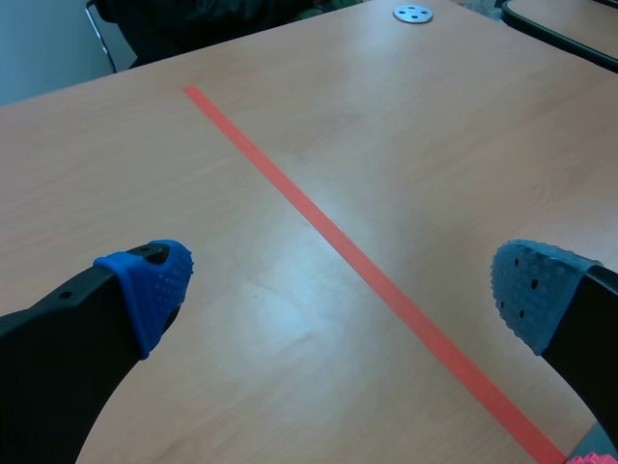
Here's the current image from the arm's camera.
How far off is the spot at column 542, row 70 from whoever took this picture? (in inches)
Roughly 23.2 inches.
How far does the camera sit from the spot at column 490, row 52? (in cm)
Maybe 61.5 centimeters.
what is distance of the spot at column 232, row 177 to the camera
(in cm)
Looks like 42.3 centimeters.
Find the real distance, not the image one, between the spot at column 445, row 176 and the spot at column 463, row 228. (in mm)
It's about 77 millimeters.
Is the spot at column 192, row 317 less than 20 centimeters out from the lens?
no
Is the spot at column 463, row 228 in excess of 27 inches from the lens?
no
